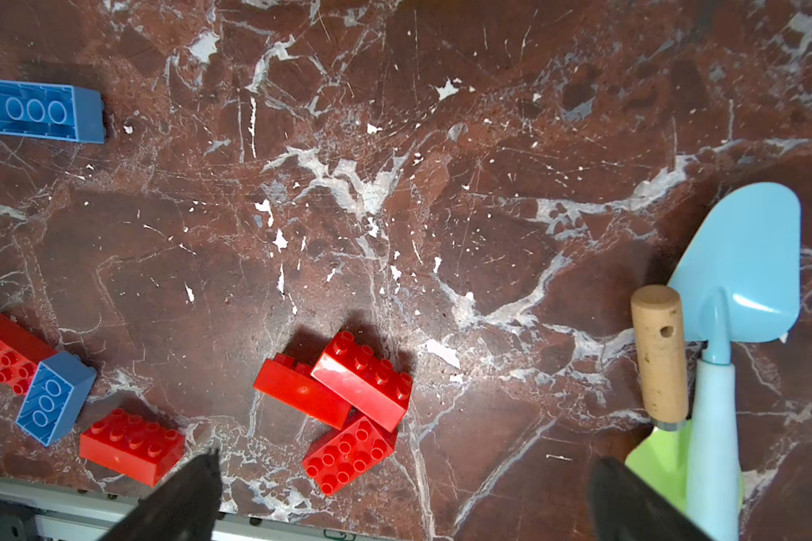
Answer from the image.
If you push the small red lego at (286, 380) sideways from its left side, as seen from the camera, does it move toward the gripper or away from the gripper?
toward the gripper
Which side of the wooden handle needs a block so the small red lego at (286, 380) can't slide sideways into it, right or left, from the camera's view?
left
Say the wooden handle is blown rightward. Does it drift toward the edge or the middle of the image?
the edge
